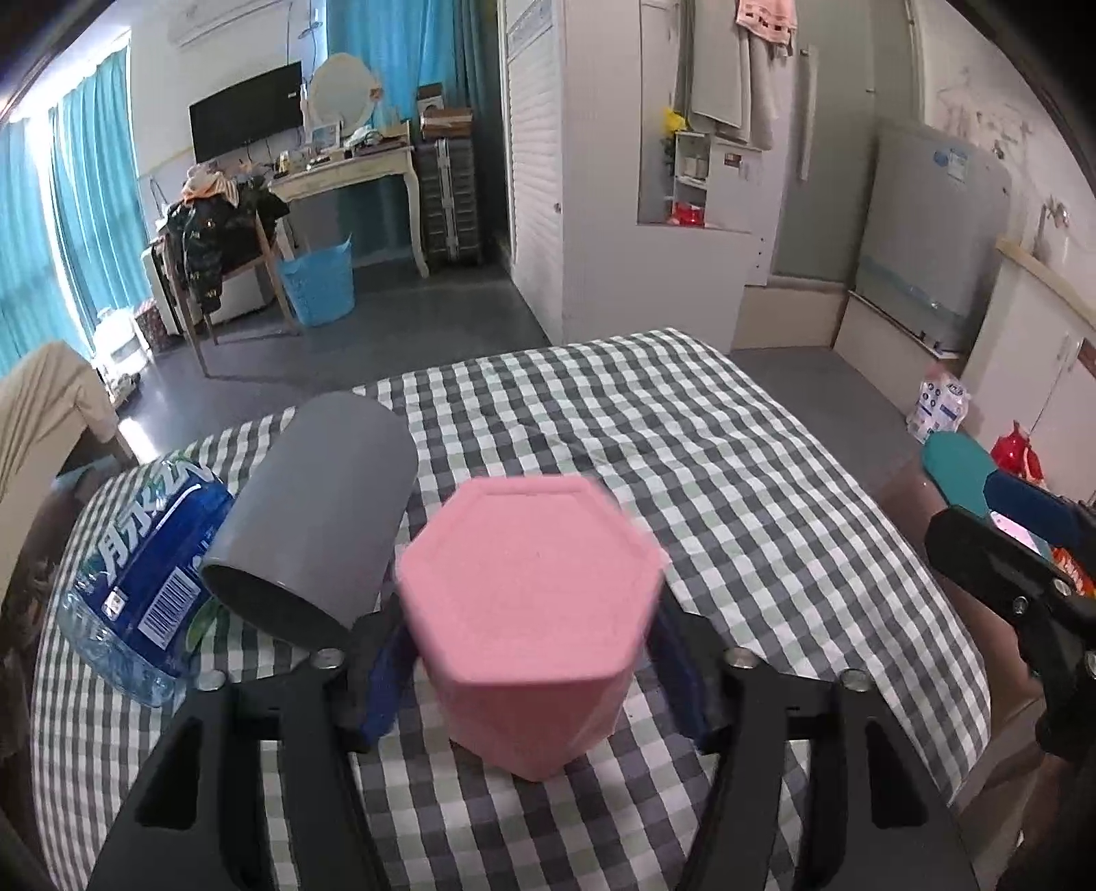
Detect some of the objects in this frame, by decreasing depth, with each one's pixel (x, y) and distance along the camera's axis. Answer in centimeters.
1. blue plastic basket: [319, 285], 149.9 cm
2. gray cylindrical cup: [303, 551], 12.1 cm

